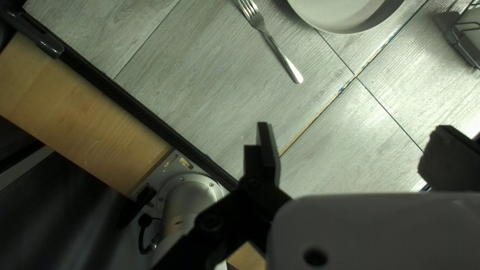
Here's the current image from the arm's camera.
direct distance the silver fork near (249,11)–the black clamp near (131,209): 401 mm
